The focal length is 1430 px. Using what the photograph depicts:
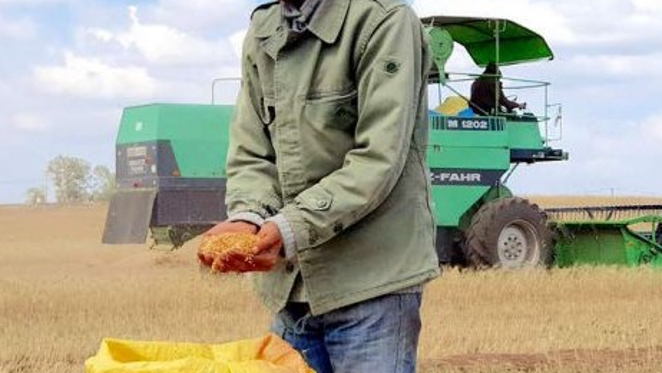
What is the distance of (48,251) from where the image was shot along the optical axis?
29927mm

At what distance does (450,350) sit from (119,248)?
61.8 ft

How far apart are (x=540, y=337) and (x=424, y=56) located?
298 inches

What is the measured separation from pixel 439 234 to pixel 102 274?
229 inches

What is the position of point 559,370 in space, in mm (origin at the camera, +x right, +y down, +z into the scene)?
(1447, 1166, 9018)

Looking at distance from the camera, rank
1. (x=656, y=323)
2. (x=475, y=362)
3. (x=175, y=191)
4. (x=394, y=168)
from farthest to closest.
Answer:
1. (x=175, y=191)
2. (x=656, y=323)
3. (x=475, y=362)
4. (x=394, y=168)

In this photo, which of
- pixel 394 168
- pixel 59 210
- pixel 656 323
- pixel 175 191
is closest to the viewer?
pixel 394 168

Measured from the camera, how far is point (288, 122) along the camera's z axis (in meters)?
3.34

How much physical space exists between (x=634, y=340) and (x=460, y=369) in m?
2.19

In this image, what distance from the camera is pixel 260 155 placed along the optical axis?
350 cm

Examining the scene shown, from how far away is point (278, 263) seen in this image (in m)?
3.35

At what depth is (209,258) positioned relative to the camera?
2979 mm

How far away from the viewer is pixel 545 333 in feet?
36.1

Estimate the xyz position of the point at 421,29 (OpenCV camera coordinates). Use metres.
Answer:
(0.21, -0.36, 3.31)

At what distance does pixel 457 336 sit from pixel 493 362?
4.26 ft

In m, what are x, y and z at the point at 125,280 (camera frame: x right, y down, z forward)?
(-2.37, 1.08, 16.59)

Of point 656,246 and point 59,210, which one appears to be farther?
point 59,210

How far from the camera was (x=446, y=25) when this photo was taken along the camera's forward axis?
16176 millimetres

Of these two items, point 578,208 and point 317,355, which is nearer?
point 317,355

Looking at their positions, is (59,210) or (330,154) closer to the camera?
(330,154)

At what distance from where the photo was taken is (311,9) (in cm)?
330

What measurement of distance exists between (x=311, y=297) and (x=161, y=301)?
10.8 m

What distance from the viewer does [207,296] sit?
1424 centimetres
